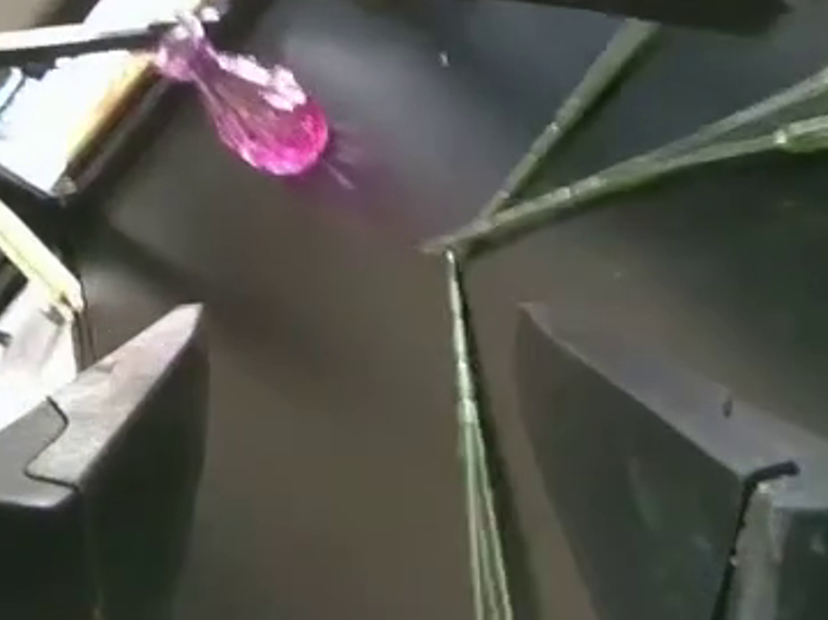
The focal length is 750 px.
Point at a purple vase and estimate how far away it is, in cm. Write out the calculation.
Position in the image: (271, 118)
Endpoints: (183, 24), (311, 170)
Size in pixels = sqrt((311 - 183)^2 + (170 - 24)^2) = 194 px
True size ≈ 11.6 cm
Distance from the camera = focal length * true size / size in pixels = 750 * 11.6 / 194 = 44.8 cm
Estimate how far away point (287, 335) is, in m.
0.411
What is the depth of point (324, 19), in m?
0.556
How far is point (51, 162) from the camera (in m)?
0.733
